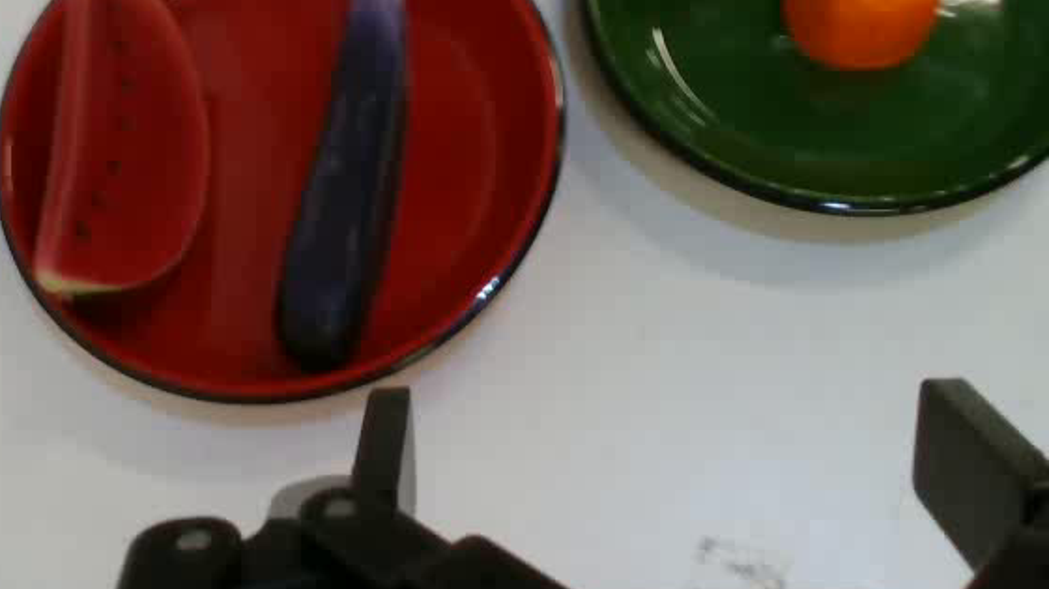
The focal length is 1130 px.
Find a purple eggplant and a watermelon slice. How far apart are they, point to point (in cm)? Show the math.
Purple eggplant: pixel (335, 249), depth ≈ 45.2 cm
Watermelon slice: pixel (128, 172), depth ≈ 45.3 cm
Offset in the image plane ≈ 8.8 cm
Depth offset = 45.3 − 45.2 = 0.1 cm
Distance = √(offset in the image plane² + depth offset²) = √(8.8² + 0.1²) = 8.8 cm
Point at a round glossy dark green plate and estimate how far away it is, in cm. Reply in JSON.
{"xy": [922, 135], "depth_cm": 47.8}
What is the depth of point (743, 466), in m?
0.441
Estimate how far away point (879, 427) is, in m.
0.441
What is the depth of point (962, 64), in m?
0.488
